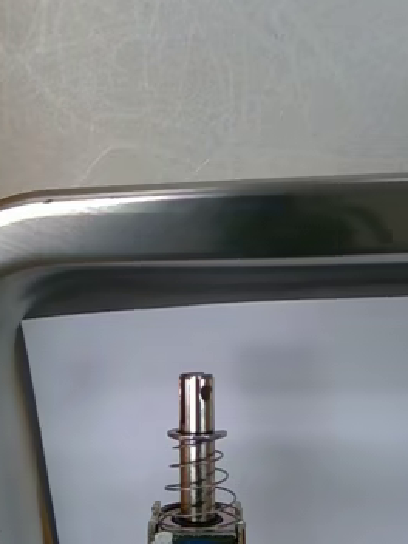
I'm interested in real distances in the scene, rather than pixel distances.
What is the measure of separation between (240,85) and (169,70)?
0.014 metres

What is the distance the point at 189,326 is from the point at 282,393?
26mm

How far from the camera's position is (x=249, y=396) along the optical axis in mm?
134

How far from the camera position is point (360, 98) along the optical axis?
0.399 ft

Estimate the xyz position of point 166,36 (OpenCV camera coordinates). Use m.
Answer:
(-0.007, -0.046, 0.121)

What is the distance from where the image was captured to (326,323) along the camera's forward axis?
0.130 meters

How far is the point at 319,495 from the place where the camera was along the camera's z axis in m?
0.138

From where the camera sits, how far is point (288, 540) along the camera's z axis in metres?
0.141

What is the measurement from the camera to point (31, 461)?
0.442ft

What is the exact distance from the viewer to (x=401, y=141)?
123 mm

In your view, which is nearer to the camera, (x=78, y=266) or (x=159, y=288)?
(x=78, y=266)

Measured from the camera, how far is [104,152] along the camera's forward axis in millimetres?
126

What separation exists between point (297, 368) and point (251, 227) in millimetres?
46

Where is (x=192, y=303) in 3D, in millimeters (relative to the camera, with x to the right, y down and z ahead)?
(-3, 7, 130)

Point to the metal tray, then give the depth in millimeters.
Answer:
[229,220], 98 millimeters

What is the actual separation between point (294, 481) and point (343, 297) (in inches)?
1.77

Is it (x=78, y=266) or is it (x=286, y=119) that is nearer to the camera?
(x=78, y=266)
